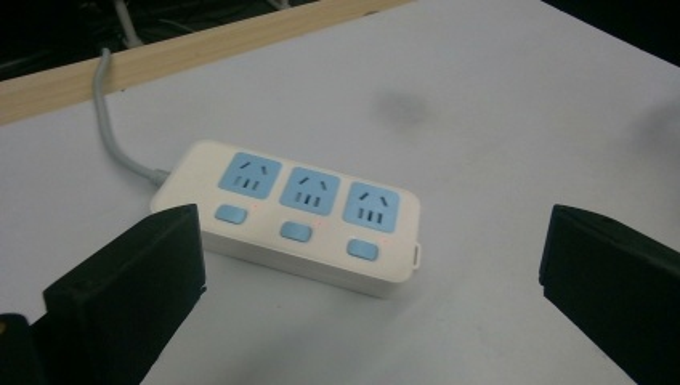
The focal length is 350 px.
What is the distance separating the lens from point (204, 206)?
0.713 ft

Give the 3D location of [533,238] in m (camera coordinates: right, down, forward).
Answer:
(0.150, 0.035, 0.269)

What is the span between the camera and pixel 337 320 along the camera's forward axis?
0.217 m

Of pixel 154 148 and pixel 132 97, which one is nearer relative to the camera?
pixel 154 148

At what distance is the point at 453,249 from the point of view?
0.255 metres

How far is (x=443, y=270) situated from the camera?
9.64 inches

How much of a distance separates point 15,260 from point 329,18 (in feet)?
1.295

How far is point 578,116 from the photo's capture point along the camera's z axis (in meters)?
0.368

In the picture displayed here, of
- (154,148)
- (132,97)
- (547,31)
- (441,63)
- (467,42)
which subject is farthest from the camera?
(547,31)

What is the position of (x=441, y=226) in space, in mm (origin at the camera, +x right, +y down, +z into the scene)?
(78, 26, 266)

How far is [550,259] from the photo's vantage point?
8.3 centimetres

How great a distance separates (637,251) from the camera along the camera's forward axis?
0.212 feet

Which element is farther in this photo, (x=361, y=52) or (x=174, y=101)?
(x=361, y=52)

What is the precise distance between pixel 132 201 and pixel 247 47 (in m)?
0.226

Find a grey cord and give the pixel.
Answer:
(109, 140)

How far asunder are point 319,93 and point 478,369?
0.867 feet

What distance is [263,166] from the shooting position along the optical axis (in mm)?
240

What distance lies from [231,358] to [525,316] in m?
0.189

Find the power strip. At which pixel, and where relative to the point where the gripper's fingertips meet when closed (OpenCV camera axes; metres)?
(300, 214), offset (-0.035, 0.006, 0.108)
